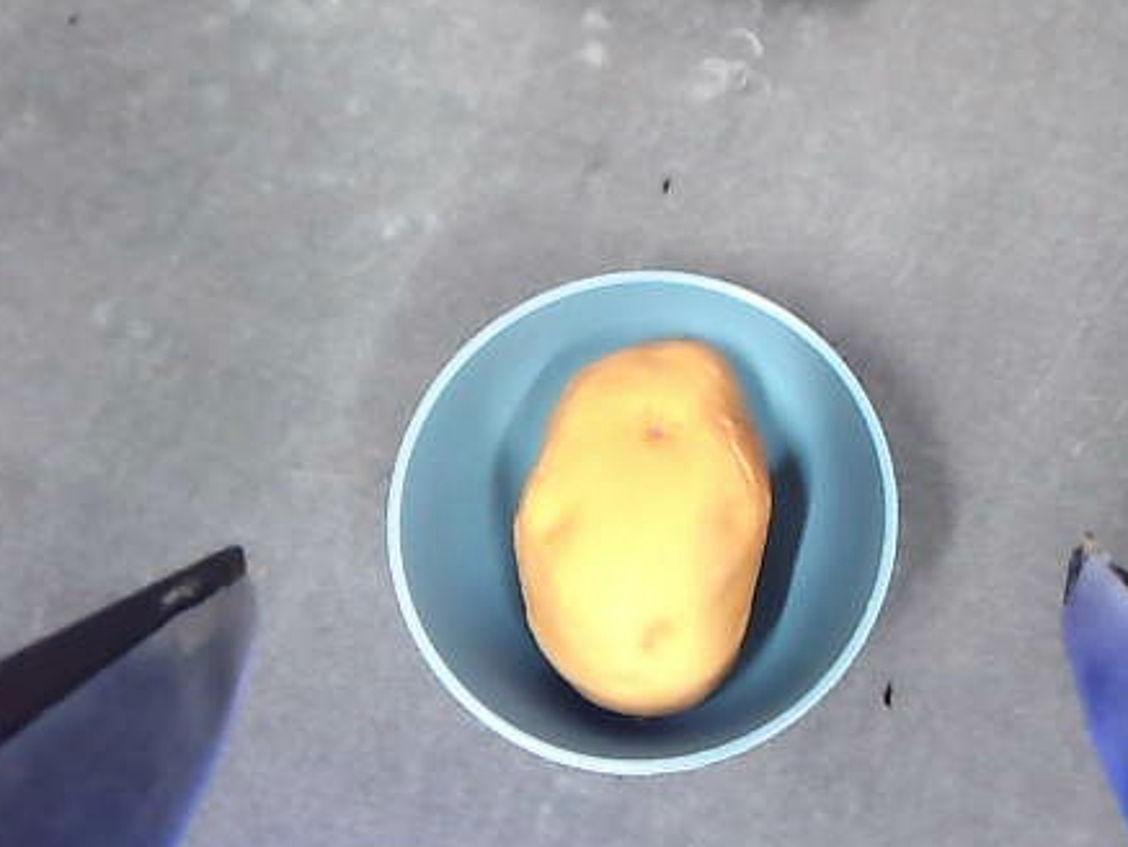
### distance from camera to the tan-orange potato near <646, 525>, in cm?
26.4 cm, roughly.

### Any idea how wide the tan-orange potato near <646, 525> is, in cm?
That'd be about 5.8 cm.

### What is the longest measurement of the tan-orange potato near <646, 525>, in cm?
My estimate is 8.9 cm.

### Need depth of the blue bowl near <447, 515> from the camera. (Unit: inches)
It's about 10.9 in away.

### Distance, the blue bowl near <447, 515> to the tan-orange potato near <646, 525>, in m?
About 0.050 m.

